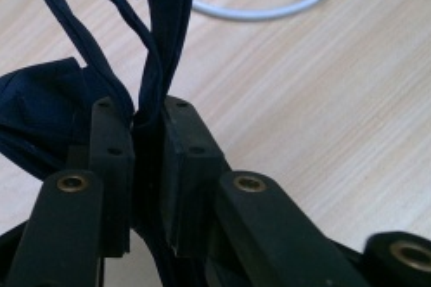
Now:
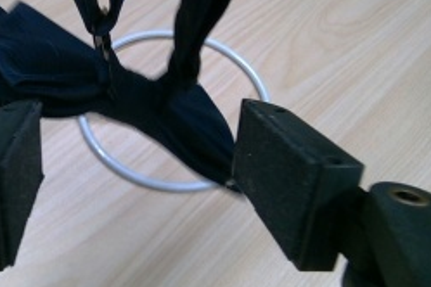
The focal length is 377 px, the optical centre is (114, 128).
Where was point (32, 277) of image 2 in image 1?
hidden
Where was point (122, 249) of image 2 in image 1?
[196, 75]
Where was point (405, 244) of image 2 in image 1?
on the gripper
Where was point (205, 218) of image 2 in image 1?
[282, 45]
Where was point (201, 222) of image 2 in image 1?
[279, 48]
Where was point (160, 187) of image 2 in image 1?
[234, 17]
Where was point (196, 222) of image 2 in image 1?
[273, 48]
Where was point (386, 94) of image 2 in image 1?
out of view
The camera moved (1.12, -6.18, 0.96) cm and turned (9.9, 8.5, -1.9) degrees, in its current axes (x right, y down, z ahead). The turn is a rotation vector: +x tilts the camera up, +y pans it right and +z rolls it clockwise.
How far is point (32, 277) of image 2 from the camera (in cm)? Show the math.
In image 1: hidden, so can't triangulate
Depth ~ 21.1 cm
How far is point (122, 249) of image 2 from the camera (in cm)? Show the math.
In image 1: (196, 75)
Lens distortion: small
Without the rotation = (196, 75) rotated by (-9.9, -8.5, 1.9) degrees = (139, 143)
Disparity in y = 143 - 249 = -106 px
Pixels from centre = 143 - 128 = 15 px
Depth = (focal length * move down - pixels from centre * move ahead) / disparity = (377 * (-6.18) - 15 * 0.96) / (-106) = (-2329.86 - 14.4) / (-106) = -2344.26 / (-106) = 22.1 cm
